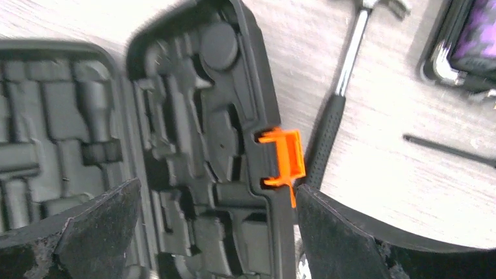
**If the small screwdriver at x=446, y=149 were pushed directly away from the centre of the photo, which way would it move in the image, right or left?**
Right

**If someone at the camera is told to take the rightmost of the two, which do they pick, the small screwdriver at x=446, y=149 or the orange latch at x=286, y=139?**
The small screwdriver

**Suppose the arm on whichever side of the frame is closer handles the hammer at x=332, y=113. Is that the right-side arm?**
Yes

